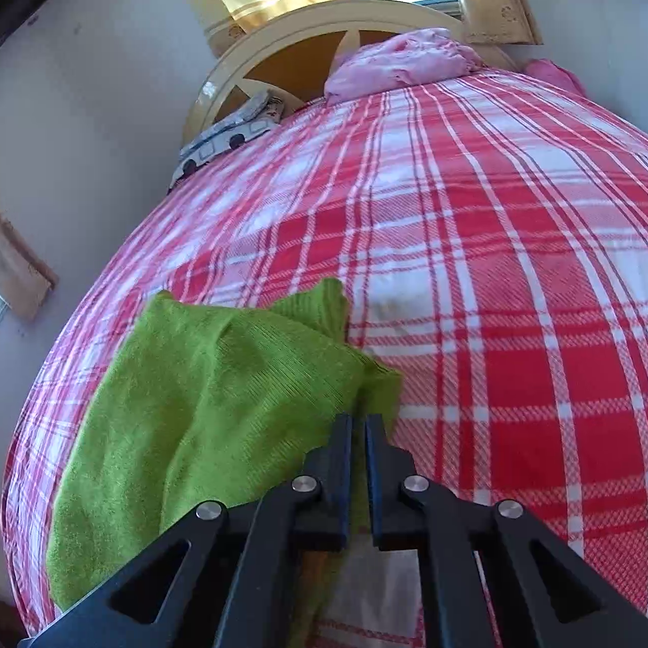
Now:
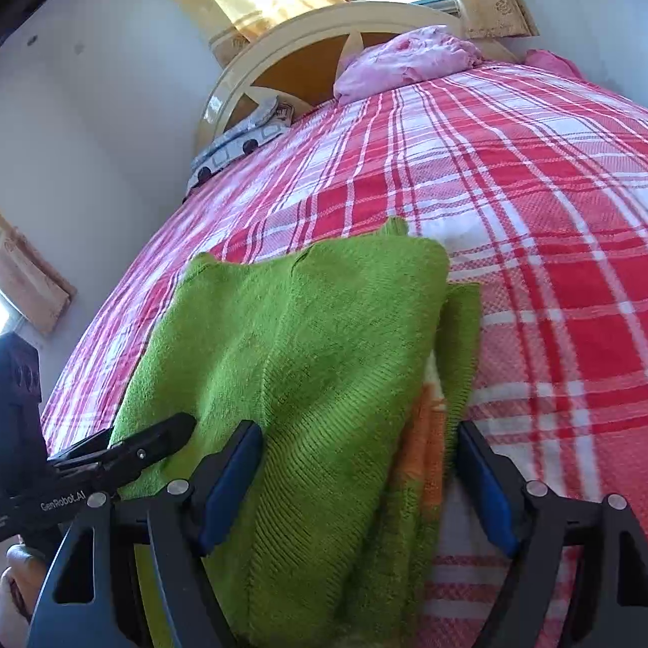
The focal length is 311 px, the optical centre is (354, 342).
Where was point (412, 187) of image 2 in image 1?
[372, 227]
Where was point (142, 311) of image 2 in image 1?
[113, 323]
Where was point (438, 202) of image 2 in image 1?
[392, 251]
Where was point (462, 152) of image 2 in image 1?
[430, 187]
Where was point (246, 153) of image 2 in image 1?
[232, 148]
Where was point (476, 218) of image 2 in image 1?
[427, 279]
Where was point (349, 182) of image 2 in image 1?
[311, 213]
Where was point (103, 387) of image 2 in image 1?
[77, 398]
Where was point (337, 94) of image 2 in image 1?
[327, 93]
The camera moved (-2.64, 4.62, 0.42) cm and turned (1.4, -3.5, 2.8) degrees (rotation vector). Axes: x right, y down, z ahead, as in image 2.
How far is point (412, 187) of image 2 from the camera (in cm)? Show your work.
Match in image 1: (372, 227)
Lens distortion: too large to triangulate
Estimated depth ≈ 24.9 cm
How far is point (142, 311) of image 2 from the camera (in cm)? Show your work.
Match in image 1: (113, 323)
Lens distortion: too large to triangulate
Estimated depth ≈ 40.5 cm
